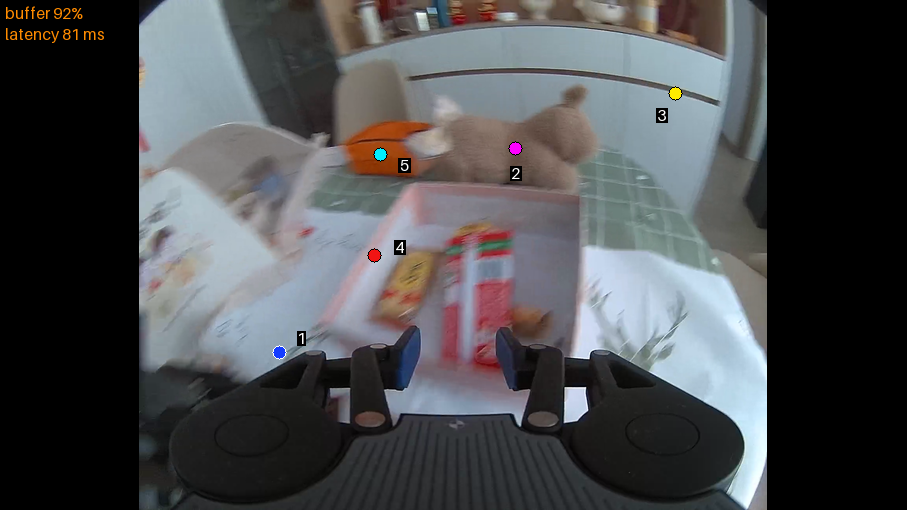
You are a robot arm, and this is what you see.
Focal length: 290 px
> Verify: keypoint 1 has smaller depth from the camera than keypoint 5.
Yes.
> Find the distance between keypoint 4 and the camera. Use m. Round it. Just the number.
0.29
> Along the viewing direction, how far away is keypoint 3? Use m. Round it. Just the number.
0.71
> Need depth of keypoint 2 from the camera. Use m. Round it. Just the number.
0.35
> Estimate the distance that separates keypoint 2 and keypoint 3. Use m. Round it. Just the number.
0.96
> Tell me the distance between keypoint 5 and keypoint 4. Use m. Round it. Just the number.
0.24
